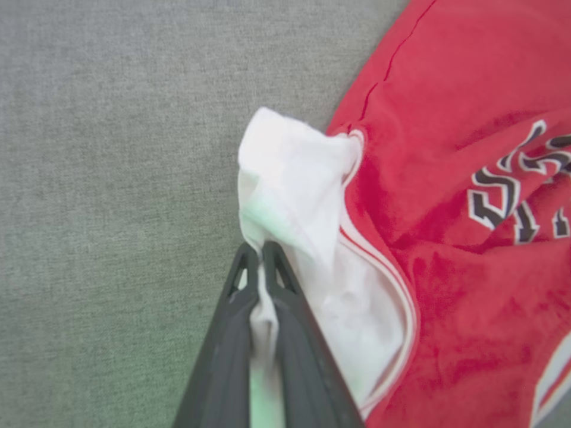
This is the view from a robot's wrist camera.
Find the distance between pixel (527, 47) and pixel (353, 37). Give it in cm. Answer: 10.5
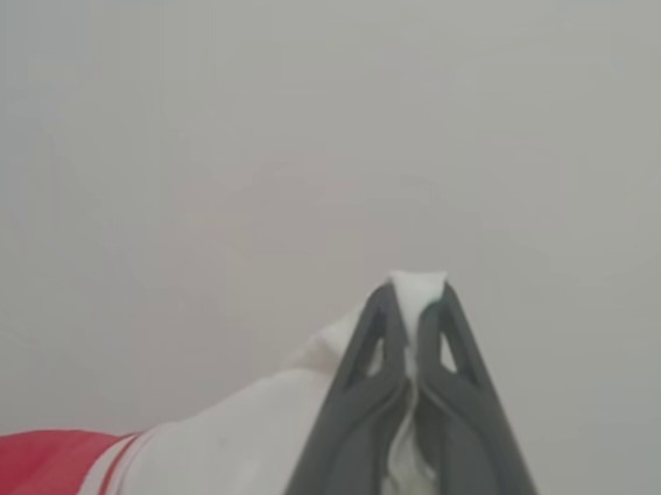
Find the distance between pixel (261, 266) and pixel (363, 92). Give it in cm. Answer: 15.3
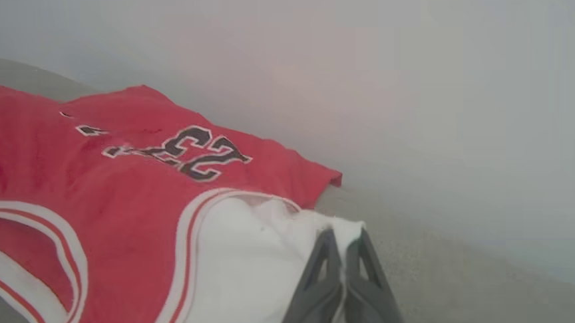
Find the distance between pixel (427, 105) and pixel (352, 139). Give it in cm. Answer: 10.9
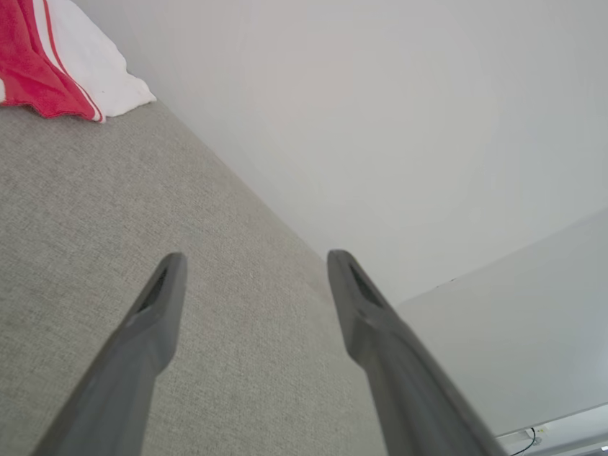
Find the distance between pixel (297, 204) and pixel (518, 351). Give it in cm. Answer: 87.3
